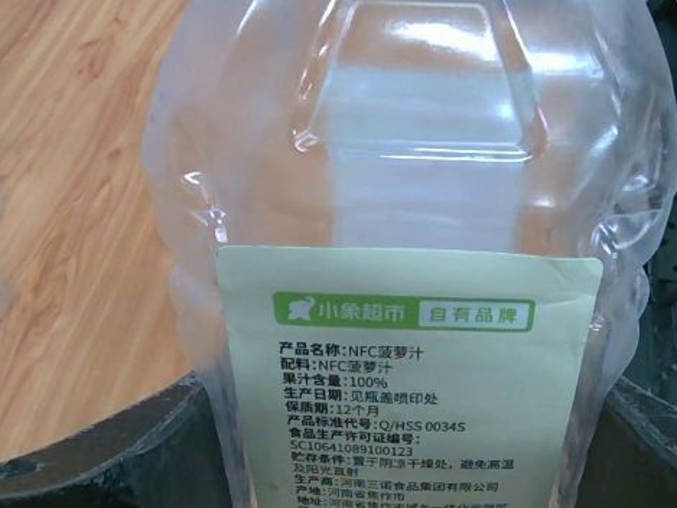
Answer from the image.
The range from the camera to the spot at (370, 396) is 90 mm.
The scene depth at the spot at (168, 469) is 92 mm.
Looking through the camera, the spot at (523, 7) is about 77 mm away.
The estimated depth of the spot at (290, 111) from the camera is 81 mm.
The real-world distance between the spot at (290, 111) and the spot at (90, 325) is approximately 389 mm.
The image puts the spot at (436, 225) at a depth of 83 mm.
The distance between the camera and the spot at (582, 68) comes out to 79 mm.
